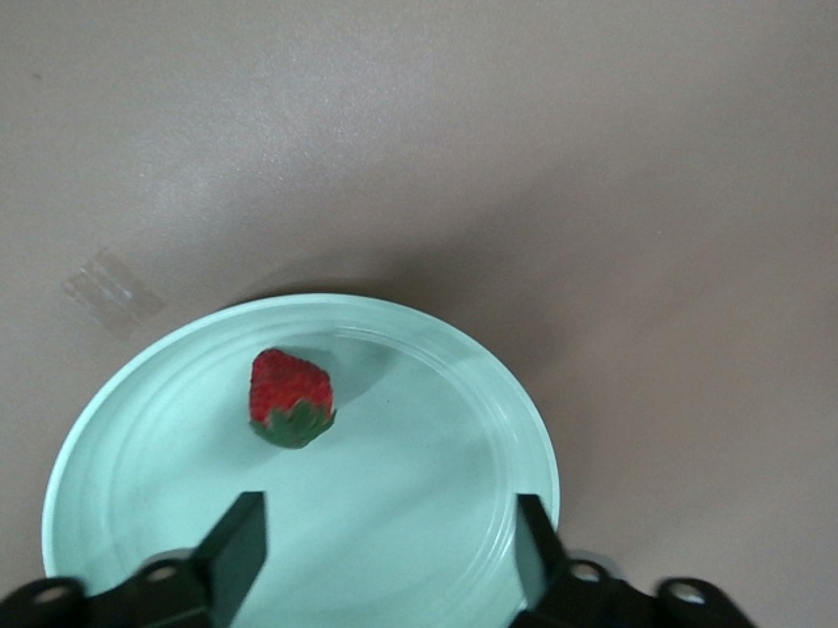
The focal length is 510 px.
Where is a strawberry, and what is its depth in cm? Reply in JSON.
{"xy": [292, 398], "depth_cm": 18.0}
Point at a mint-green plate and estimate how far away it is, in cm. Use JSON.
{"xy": [390, 513], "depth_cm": 22.6}
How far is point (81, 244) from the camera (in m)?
0.184
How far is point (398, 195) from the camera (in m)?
0.201
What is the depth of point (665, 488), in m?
0.257
